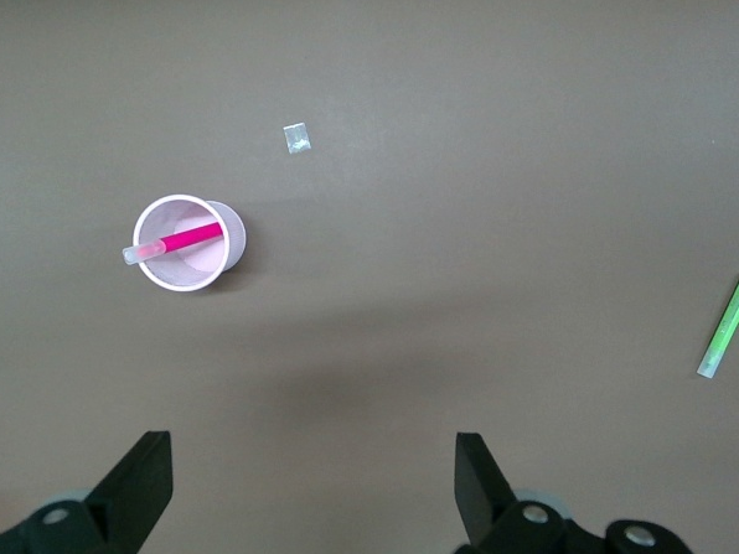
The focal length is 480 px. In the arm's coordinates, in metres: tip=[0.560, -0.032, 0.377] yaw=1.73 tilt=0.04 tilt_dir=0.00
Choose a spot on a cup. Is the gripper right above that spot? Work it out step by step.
Cup: pixel (186, 269)
Spot straight below the gripper: (339, 275)
Error right in the image ~ -0.164 m
Error up in the image ~ 0.013 m
Image right, in the arm's axes = (cos(yaw), sin(yaw)) = (cos(1.73), sin(1.73)) = (-0.159, 0.987)
Image up, in the arm's axes = (-sin(yaw), cos(yaw)) = (-0.987, -0.159)
Move = error right * image right + error up * image up = -0.164 * (-0.159, 0.987) + 0.013 * (-0.987, -0.159) = (0.013, -0.164) m
Goal = tip + move = (0.560, -0.032) + (0.013, -0.164) = (0.573, -0.196) m
Length of the move = sqrt(0.013**2 + (-0.164)**2) = 0.165 m
Lined up (within 0.02 m)? 0.165 >= 0.02, so no
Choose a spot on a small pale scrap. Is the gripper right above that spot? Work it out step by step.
Small pale scrap: pixel (296, 135)
Spot straight below the gripper: (339, 275)
Error right in the image ~ -0.043 m
Error up in the image ~ 0.156 m
Image right, in the arm's axes = (cos(yaw), sin(yaw)) = (cos(1.73), sin(1.73)) = (-0.159, 0.987)
Image up, in the arm's axes = (-sin(yaw), cos(yaw)) = (-0.987, -0.159)
Move = error right * image right + error up * image up = -0.043 * (-0.159, 0.987) + 0.156 * (-0.987, -0.159) = (-0.147, -0.067) m
Goal = tip + move = (0.560, -0.032) + (-0.147, -0.067) = (0.413, -0.099) m
Length of the move = sqrt((-0.147)**2 + (-0.067)**2) = 0.162 m
Lined up (within 0.02 m)? 0.162 >= 0.02, so no
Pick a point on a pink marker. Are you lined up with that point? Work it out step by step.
Pink marker: pixel (139, 253)
Spot straight below the gripper: (339, 275)
Error right in the image ~ -0.180 m
Error up in the image ~ 0.039 m
Image right, in the arm's axes = (cos(yaw), sin(yaw)) = (cos(1.73), sin(1.73)) = (-0.159, 0.987)
Image up, in the arm's axes = (-sin(yaw), cos(yaw)) = (-0.987, -0.159)
Move = error right * image right + error up * image up = -0.180 * (-0.159, 0.987) + 0.039 * (-0.987, -0.159) = (-0.010, -0.184) m
Goal = tip + move = (0.560, -0.032) + (-0.010, -0.184) = (0.550, -0.216) m
Length of the move = sqrt((-0.010)**2 + (-0.184)**2) = 0.184 m
Lined up (within 0.02 m)? 0.184 >= 0.02, so no
